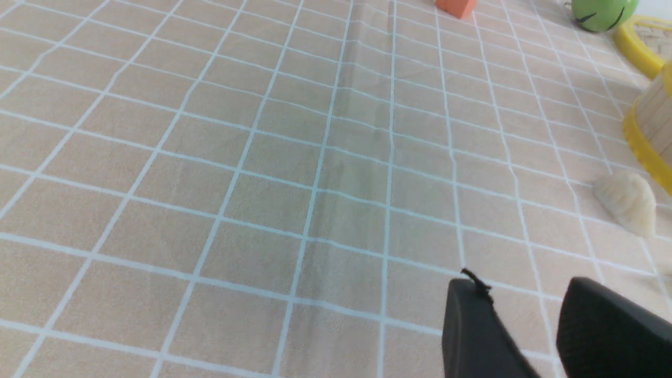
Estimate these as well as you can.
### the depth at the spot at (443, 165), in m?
0.349 meters.

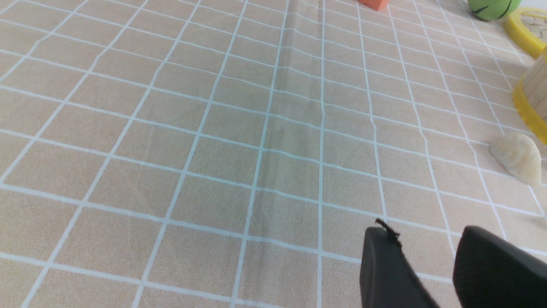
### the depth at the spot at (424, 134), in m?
0.365 meters.

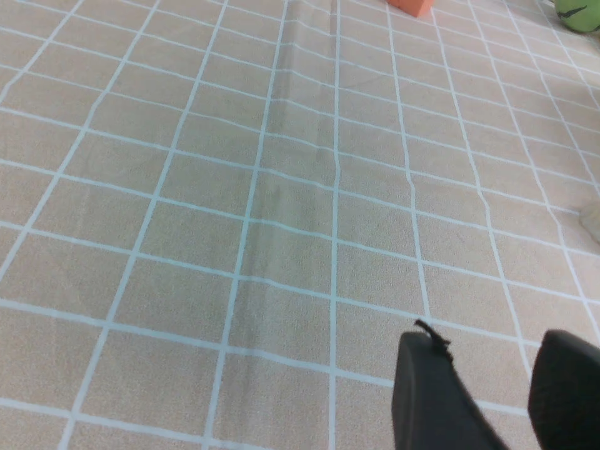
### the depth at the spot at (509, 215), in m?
0.366 meters.

